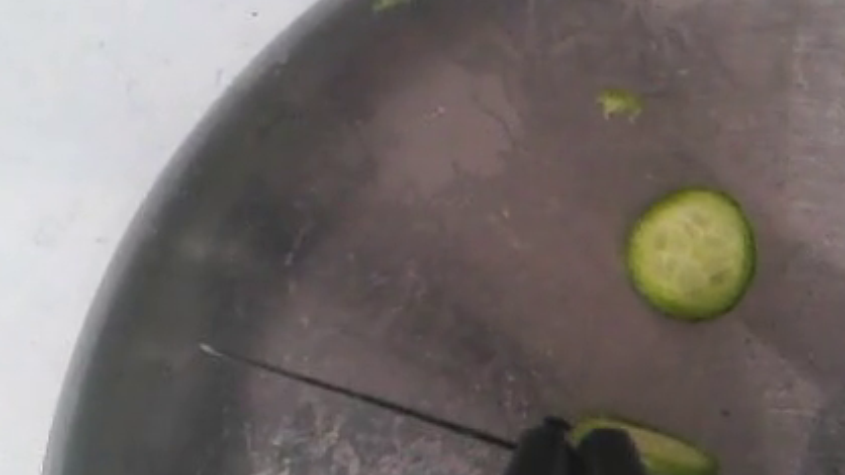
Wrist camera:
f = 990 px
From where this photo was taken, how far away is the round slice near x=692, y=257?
19 centimeters
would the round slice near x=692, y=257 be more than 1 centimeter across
yes
